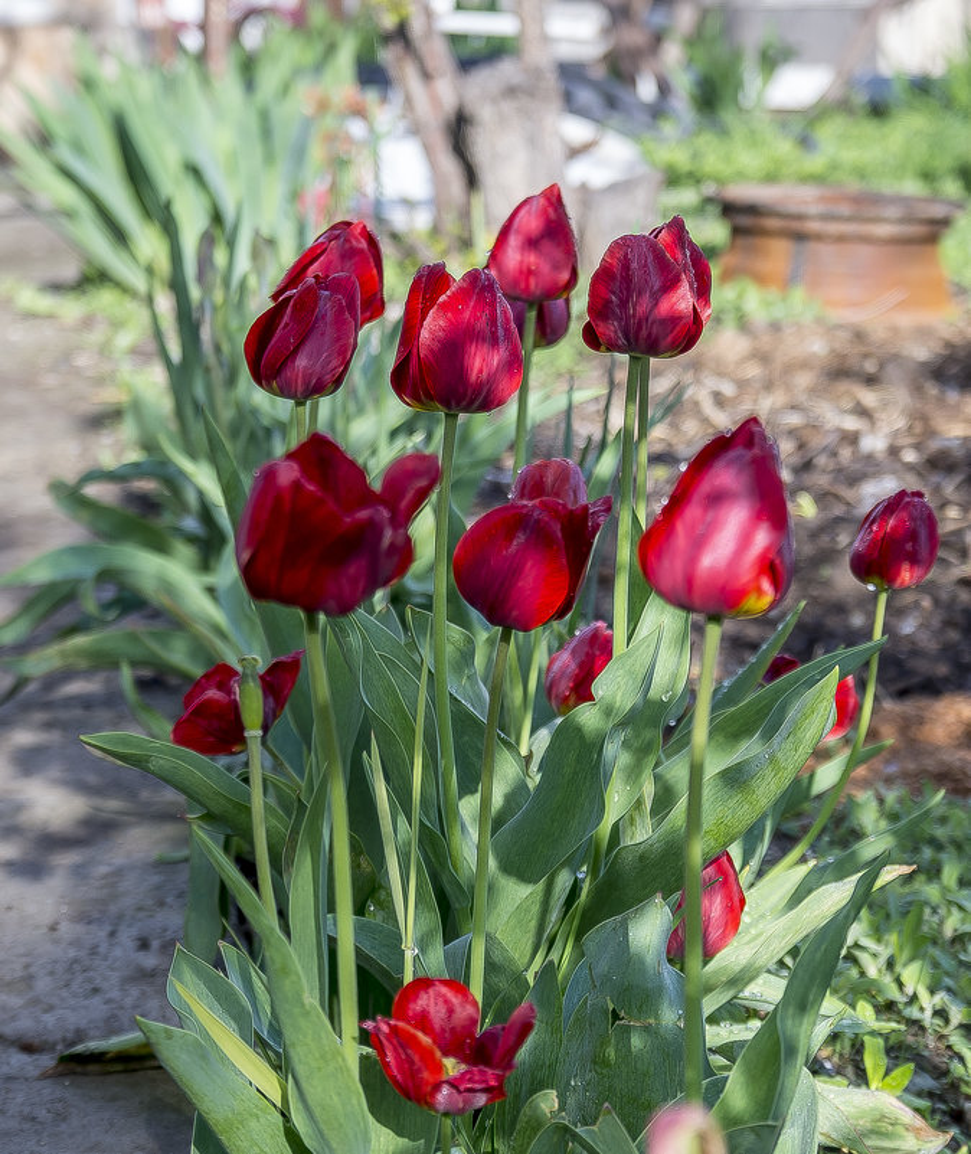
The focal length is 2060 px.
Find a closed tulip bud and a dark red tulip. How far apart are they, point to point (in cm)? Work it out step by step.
Closed tulip bud: at (723, 530), depth ≈ 65.8 cm
Dark red tulip: at (329, 528), depth ≈ 66.6 cm
Gap across the image ≈ 12.6 cm
Depth gap = 66.6 - 65.8 = 0.8 cm
Distance = √(gap across the image² + depth gap²) = √(12.6² + 0.8²) = 12.6 cm
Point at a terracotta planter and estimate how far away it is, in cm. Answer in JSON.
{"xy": [840, 245], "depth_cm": 282.8}
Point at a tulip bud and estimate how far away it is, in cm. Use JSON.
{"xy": [896, 542], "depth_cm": 87.8}
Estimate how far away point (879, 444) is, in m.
2.133
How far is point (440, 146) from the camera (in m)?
3.085
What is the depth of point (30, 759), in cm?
137.5
